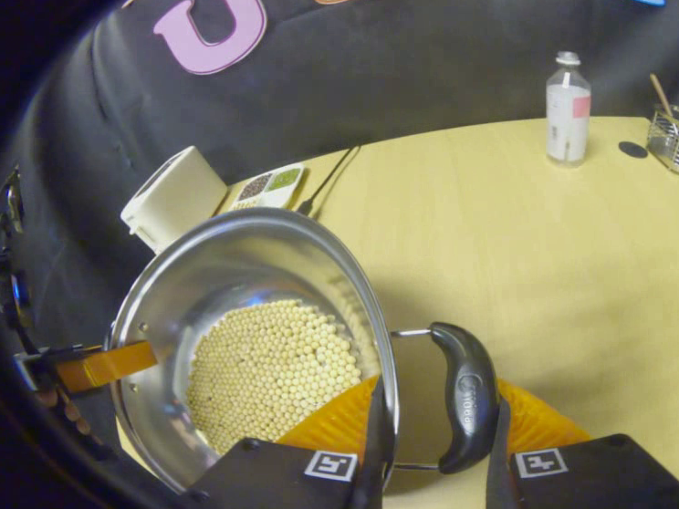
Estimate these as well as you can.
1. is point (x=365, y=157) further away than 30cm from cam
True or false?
true
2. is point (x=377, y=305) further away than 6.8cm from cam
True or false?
true
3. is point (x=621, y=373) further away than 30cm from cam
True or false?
false
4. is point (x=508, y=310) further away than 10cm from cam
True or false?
true
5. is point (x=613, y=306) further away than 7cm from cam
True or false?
true
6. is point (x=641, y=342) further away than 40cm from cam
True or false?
false
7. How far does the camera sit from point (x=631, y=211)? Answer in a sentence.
I'd estimate 21.5cm.
